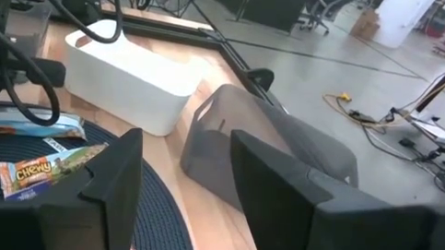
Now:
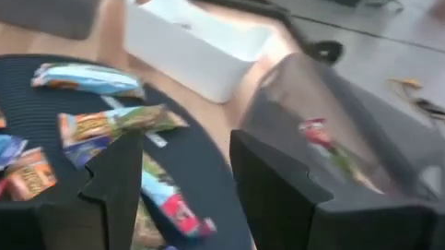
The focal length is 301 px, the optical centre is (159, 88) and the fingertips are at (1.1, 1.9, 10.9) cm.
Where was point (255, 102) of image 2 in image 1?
[193, 134]
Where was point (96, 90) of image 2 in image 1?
[34, 134]
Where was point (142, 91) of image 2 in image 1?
[82, 131]
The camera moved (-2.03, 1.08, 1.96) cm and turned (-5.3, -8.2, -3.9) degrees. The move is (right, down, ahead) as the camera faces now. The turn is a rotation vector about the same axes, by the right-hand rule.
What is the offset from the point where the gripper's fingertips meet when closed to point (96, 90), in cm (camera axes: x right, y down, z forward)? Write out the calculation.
Match in image 1: (34, 134)
Lens distortion: small, but there's too little parallax to triangulate reliably
Depth by eye ≈ 35.2 cm
Right of the camera = (x - centre x) × depth / focal length = (96 - 159) × 35.2 / 301 = -7.4 cm
Down from the camera = (y - centre y) × depth / focal length = (90 - 88) × 35.2 / 301 = 0.2 cm
Offset = (right, down, depth) - fingertips = (-7.4, 0.2, 35.2) - (1.1, 1.9, 10.9) = (-8.5, -1.7, 24.3) cm
Between the fingers? no
